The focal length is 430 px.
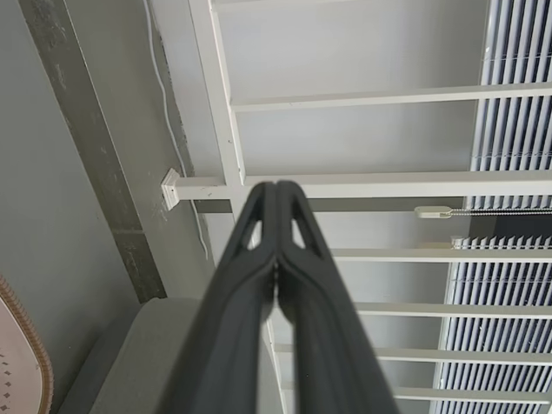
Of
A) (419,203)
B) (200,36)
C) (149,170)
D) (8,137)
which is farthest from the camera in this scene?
(419,203)

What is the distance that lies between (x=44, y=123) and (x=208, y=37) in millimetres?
310

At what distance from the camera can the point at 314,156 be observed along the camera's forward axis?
1139 millimetres

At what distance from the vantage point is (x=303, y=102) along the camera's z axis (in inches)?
31.46

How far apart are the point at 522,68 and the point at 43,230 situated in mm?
874

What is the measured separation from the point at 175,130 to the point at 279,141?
0.27 m

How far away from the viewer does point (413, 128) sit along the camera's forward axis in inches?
41.86

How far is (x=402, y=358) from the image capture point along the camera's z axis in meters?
1.20

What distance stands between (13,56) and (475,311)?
1125mm

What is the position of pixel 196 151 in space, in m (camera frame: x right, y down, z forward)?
(-0.213, -0.150, 1.139)

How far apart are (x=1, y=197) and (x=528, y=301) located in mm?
1172

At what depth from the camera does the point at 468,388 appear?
129.4 cm

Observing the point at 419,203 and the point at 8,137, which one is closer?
the point at 8,137

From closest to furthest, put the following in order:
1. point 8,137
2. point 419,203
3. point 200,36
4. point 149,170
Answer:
point 8,137 < point 200,36 < point 149,170 < point 419,203

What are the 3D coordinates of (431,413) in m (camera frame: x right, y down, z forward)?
(0.483, 0.641, 1.385)

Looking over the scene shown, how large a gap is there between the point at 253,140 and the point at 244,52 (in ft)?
0.76

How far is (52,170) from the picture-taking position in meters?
0.69

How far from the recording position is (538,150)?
879 mm

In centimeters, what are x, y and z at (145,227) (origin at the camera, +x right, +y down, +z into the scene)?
(-26.3, 4.0, 85.7)

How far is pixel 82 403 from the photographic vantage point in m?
0.65

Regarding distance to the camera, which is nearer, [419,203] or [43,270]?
[43,270]

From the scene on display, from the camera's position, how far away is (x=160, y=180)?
93.6cm

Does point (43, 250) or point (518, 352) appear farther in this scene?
point (518, 352)
